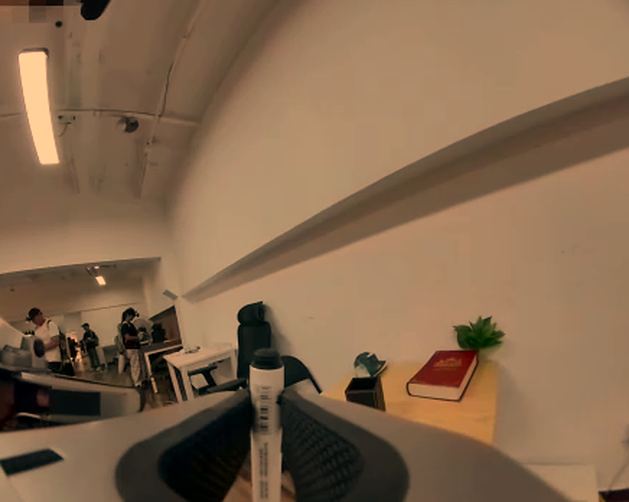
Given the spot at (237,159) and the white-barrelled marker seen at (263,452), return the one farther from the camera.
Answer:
The spot at (237,159)
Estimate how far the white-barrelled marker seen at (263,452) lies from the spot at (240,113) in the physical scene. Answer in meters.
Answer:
Approximately 1.88 m
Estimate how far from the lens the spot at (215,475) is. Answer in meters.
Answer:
Approximately 0.05 m
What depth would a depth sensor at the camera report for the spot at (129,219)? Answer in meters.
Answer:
Approximately 2.55 m
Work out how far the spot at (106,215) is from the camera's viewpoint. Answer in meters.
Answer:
Approximately 2.32 m
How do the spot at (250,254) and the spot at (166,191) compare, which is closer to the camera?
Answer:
The spot at (250,254)
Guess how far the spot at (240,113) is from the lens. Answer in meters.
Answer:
Approximately 1.47 m
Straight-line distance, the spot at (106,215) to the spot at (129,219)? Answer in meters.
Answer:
Approximately 0.36 m
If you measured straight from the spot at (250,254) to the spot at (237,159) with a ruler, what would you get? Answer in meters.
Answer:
Approximately 0.72 m
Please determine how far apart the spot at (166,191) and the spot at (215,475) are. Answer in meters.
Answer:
Approximately 3.82 m
